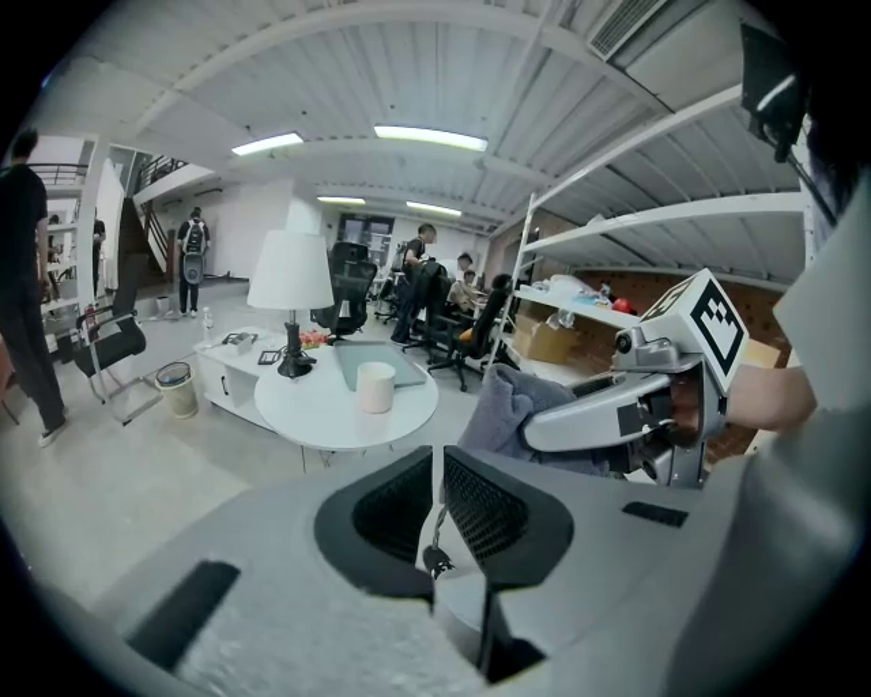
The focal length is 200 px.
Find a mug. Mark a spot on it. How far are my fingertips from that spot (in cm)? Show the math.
Where the fingertips would meet: at (449, 441), depth ≈ 11.0 cm
Mug: at (377, 387), depth ≈ 41.7 cm
Ahead = object depth - fingertip depth = 41.7 - 11.0 = 30.7 cm
Right of the fingertips ≈ -12.8 cm
Down from the fingertips ≈ 3.1 cm
Total distance = √(ahead² + right² + down²) = √(30.7² + (-12.8)² + 3.1²) = 33.4 cm
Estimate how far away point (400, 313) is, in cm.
248.2
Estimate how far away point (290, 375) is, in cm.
47.4
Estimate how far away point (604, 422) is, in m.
0.097
